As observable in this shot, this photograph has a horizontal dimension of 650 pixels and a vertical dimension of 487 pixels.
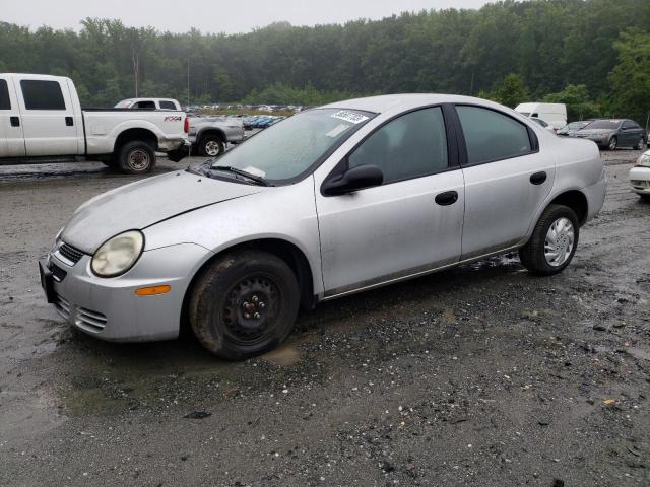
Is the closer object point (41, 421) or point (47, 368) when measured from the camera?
point (41, 421)

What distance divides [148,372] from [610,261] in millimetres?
4706

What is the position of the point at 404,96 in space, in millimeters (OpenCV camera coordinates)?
(623, -1147, 4312)

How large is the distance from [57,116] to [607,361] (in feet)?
35.8

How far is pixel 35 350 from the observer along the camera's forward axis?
353 cm

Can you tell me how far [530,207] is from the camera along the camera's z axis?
15.1ft

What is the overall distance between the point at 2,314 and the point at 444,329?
327cm

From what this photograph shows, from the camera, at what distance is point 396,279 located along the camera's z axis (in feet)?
13.0

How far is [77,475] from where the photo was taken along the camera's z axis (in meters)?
2.40

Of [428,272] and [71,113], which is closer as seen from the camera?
[428,272]

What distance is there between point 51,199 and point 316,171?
23.5 ft

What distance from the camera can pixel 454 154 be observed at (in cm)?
418

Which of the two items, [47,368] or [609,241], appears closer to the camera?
[47,368]

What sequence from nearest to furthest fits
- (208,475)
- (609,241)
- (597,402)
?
(208,475) < (597,402) < (609,241)

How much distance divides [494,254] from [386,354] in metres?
1.55

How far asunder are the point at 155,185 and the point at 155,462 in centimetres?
212

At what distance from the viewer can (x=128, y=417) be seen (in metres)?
2.84

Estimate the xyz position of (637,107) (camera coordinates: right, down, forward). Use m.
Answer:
(29.04, -12.70, 51.31)

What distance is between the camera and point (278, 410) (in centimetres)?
291

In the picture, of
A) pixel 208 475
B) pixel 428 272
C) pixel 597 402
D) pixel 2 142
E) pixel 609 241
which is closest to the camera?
pixel 208 475

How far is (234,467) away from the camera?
2.47m

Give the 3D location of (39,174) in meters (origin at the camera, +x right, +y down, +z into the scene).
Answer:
(-6.66, -1.62, 12.85)

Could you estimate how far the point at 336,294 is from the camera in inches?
147
